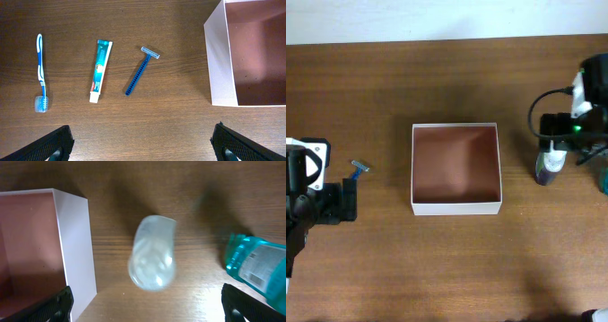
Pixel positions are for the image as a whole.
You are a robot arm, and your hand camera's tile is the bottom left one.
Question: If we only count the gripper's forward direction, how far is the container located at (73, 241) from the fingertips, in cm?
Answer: 12.5cm

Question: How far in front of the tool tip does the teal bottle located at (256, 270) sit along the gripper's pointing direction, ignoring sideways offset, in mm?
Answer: 87mm

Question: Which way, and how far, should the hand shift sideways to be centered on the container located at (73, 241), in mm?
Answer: left by 103mm

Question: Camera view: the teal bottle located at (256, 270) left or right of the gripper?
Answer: right

